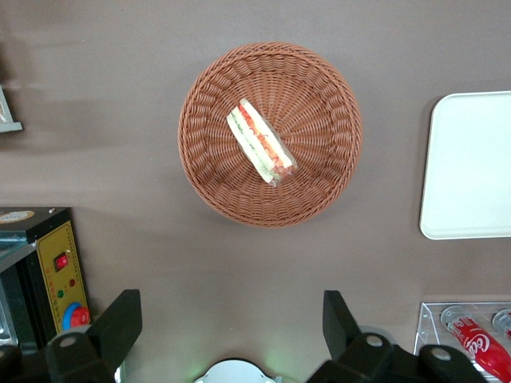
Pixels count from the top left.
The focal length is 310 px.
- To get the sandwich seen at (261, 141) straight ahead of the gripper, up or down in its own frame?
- up
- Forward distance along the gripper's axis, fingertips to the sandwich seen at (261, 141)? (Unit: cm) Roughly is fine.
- 31 cm
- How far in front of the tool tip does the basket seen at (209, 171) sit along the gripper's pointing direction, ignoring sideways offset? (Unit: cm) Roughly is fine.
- 39 cm
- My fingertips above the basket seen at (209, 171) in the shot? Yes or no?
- no
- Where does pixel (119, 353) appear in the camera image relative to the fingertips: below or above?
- below
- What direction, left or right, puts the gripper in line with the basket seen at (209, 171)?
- left
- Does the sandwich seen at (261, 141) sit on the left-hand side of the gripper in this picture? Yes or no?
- no
